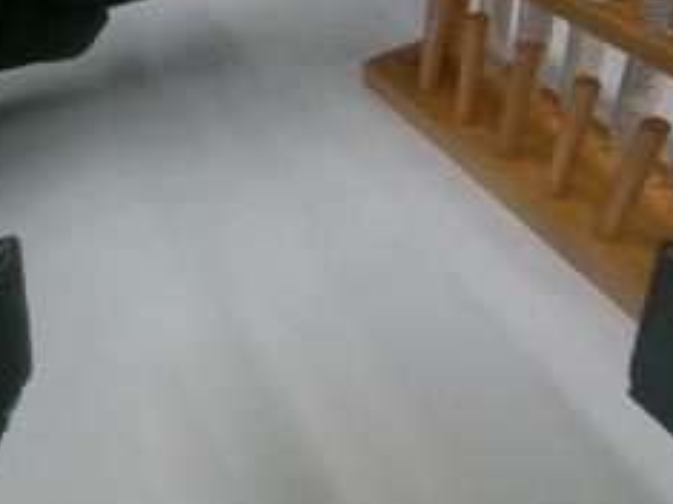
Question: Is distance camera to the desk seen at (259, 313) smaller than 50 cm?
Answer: Yes.

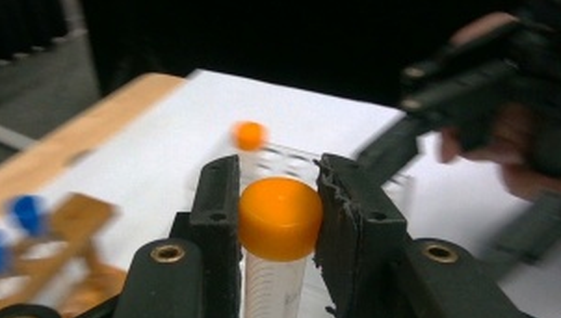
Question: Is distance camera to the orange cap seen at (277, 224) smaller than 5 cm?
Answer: No.

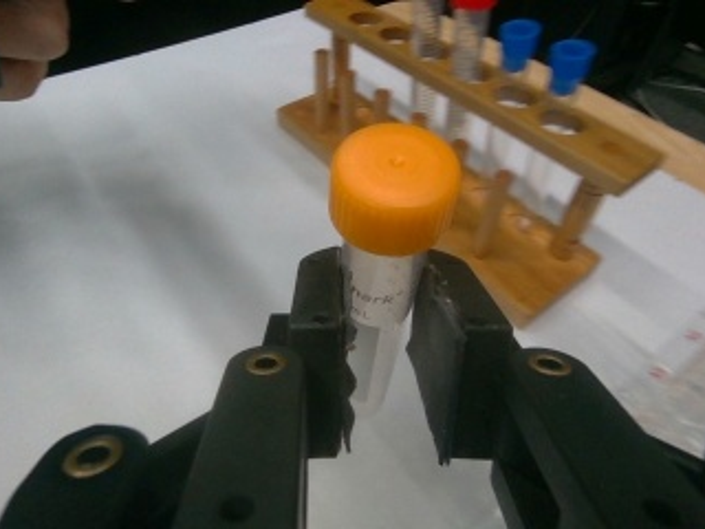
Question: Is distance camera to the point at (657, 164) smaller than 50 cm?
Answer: Yes.

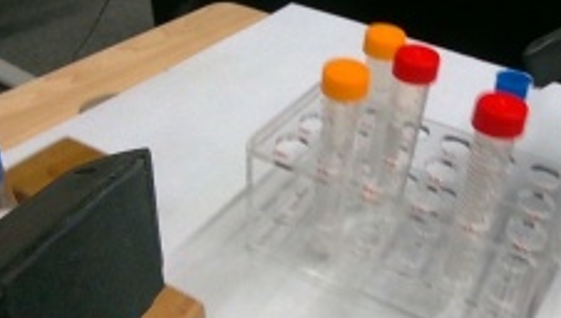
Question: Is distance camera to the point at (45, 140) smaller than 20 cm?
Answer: No.

